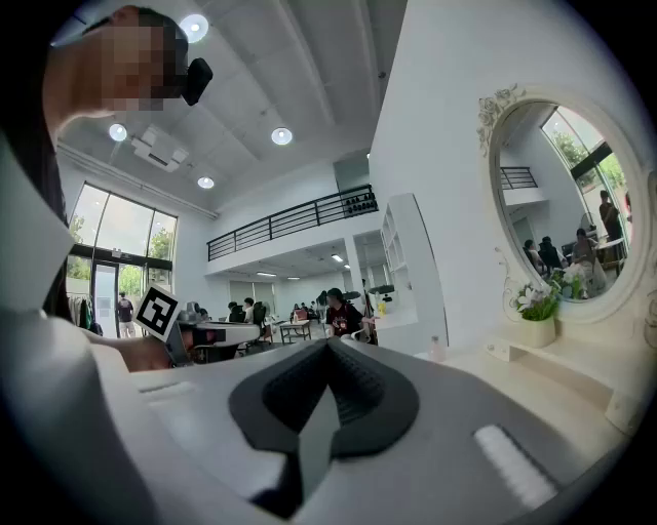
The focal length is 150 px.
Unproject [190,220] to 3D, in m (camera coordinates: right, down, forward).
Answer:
(-5.247, -1.590, 4.700)

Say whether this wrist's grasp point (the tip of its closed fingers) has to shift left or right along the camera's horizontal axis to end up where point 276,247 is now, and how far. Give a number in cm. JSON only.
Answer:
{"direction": "left", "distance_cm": 148.1}

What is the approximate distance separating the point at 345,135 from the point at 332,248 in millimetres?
3686

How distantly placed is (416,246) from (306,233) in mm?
3331

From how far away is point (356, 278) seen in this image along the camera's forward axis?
3.617 m

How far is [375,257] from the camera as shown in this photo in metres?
5.207

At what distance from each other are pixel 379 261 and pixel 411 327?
4.340m

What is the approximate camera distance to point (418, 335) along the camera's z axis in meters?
1.144

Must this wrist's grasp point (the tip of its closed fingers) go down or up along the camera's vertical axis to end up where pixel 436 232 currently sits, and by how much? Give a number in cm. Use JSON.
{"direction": "up", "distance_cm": 29.0}

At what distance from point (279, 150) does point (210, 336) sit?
5.881 metres

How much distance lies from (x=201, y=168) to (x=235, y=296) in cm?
507.9

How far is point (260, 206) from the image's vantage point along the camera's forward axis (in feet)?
16.324

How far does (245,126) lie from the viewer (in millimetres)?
3322

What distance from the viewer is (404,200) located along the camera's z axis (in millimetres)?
1348

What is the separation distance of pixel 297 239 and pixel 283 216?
1004 mm

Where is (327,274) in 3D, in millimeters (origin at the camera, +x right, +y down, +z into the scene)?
(42, 483, 6105)

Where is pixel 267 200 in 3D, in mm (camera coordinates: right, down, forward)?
(-2057, -2140, 4944)

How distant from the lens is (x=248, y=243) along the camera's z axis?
486.4 centimetres

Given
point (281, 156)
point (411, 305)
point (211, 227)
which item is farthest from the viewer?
point (211, 227)

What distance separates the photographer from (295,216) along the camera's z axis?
4.542 metres

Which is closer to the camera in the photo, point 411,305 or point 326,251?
point 411,305

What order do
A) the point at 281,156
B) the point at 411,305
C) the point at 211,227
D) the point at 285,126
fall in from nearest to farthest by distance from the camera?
the point at 411,305, the point at 285,126, the point at 281,156, the point at 211,227

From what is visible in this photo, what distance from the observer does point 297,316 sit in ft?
17.625

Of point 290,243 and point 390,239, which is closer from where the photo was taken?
point 390,239

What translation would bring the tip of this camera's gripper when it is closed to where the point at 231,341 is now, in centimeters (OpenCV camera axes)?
(-13.4, 6.5, 8.6)

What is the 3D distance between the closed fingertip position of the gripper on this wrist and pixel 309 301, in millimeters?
6173

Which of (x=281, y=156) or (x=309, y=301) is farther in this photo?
(x=309, y=301)
